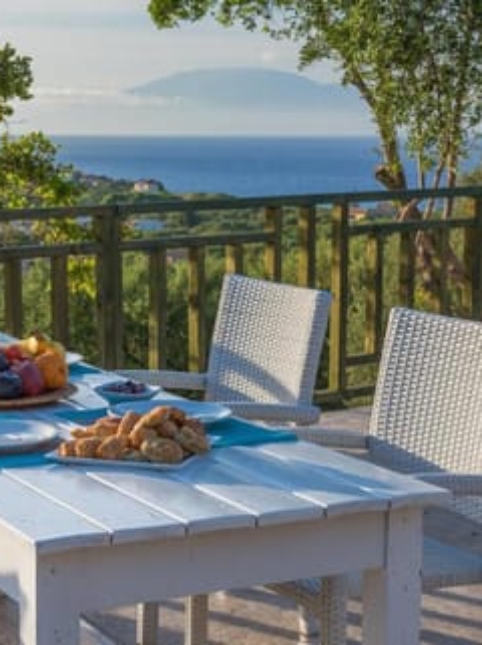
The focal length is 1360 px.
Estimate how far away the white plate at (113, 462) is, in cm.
240.0
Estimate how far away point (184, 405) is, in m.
2.807
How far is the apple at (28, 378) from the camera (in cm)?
295.5
